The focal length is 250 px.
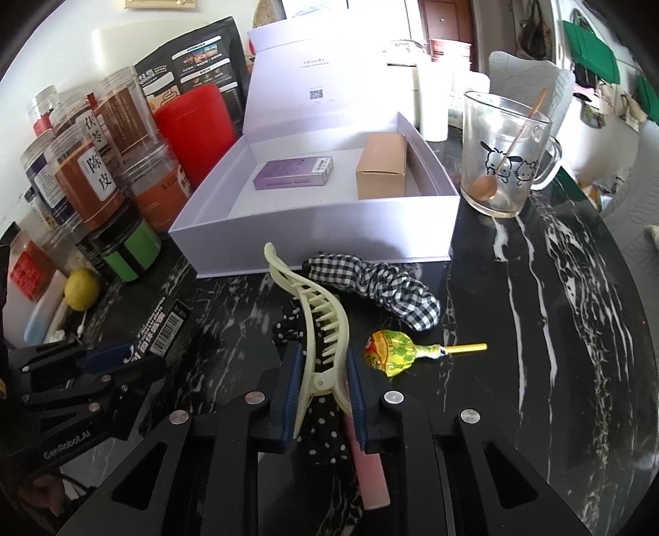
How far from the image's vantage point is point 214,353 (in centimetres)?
16.9

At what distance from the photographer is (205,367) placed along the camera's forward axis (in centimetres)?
16.3

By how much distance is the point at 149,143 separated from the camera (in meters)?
0.210

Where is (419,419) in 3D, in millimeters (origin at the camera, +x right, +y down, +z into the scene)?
(28, 41, 63)

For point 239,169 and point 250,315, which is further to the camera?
point 239,169

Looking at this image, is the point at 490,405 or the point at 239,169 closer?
the point at 490,405

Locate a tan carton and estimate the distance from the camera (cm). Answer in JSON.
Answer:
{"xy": [383, 165], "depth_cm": 20.8}

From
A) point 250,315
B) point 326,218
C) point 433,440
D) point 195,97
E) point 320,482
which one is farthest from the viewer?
point 195,97

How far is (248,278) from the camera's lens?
0.684 feet

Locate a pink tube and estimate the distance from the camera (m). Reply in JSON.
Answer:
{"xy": [371, 474], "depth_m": 0.096}

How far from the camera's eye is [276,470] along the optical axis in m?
0.114

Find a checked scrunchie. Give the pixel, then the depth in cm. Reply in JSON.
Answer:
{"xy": [383, 285], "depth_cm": 14.2}

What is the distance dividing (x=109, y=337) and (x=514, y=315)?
0.373 meters

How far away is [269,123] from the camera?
302mm

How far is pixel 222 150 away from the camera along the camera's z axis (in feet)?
0.947

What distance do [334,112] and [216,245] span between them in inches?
9.55

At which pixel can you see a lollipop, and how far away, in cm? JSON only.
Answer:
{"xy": [391, 353], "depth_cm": 12.4}

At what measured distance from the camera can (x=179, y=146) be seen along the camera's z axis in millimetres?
254

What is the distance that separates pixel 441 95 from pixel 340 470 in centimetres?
43.2

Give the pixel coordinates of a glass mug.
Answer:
[500,157]

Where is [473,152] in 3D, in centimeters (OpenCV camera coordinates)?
(13.1, -11.2, 17.2)

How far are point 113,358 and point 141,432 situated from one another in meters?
0.063

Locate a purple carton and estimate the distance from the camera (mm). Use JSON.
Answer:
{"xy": [295, 173], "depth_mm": 270}
